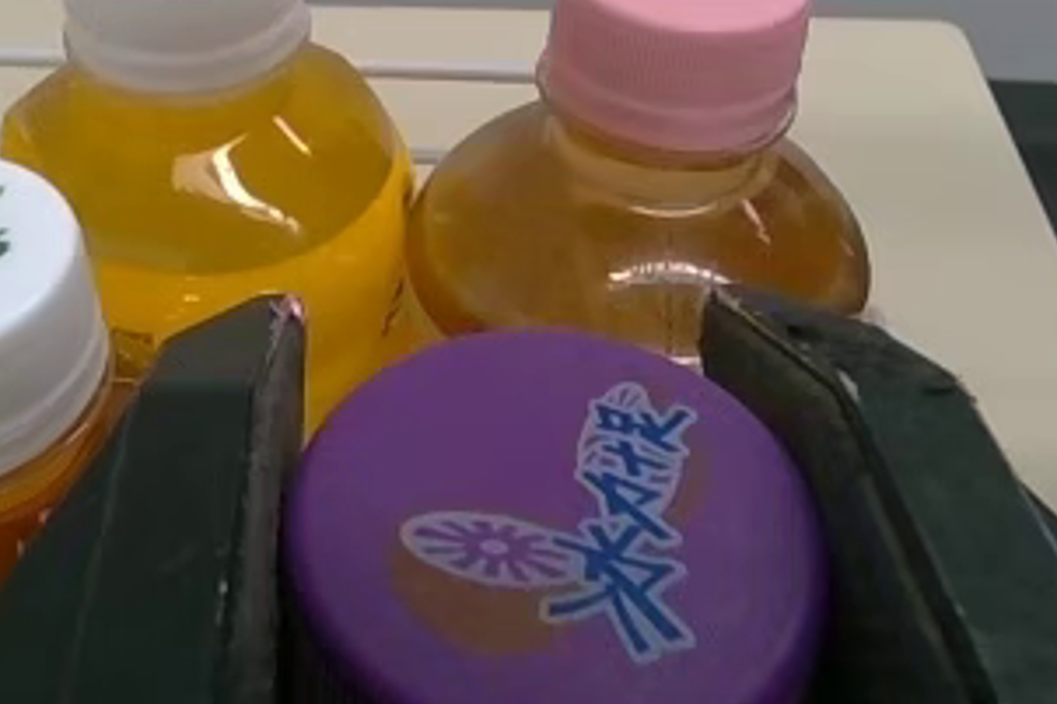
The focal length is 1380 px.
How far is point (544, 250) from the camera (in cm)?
15.7
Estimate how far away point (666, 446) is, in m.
0.08
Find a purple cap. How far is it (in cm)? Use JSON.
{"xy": [558, 558], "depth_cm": 7.4}
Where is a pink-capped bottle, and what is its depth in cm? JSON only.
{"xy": [649, 183], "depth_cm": 15.2}
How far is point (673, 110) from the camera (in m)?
0.14
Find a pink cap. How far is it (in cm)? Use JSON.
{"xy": [705, 68], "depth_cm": 13.9}
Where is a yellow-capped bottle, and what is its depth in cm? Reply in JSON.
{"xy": [229, 166], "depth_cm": 17.2}
